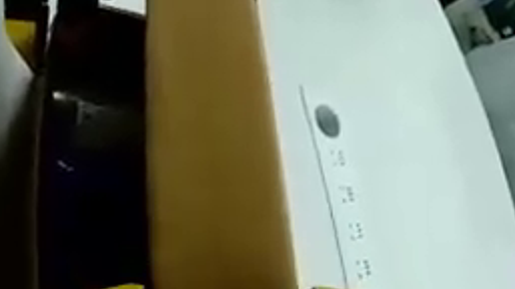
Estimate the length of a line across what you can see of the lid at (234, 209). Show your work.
Real size ≈ 4.1 cm
Edges: (150, 216), (288, 205)
Apparent size = √((288 − 150)² + (216 − 205)²) = 138 px
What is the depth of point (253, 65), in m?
0.15
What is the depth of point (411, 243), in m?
0.47
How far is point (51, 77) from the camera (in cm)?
24.3
